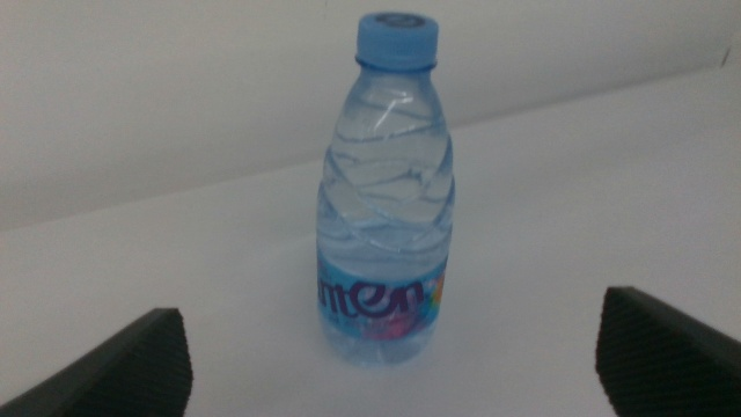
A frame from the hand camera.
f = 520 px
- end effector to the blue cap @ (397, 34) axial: 10.4cm
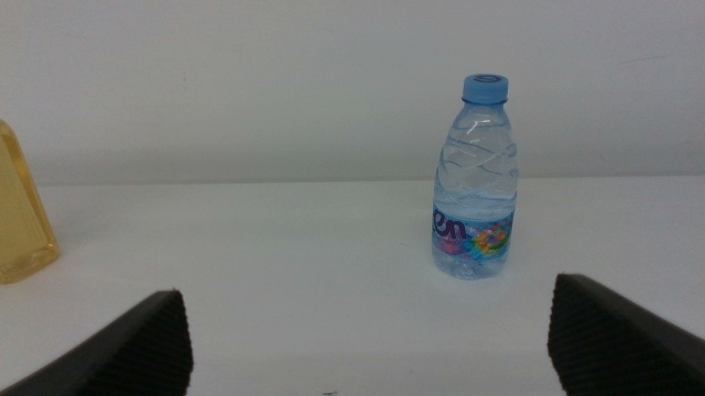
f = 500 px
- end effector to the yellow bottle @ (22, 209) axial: 30.8cm
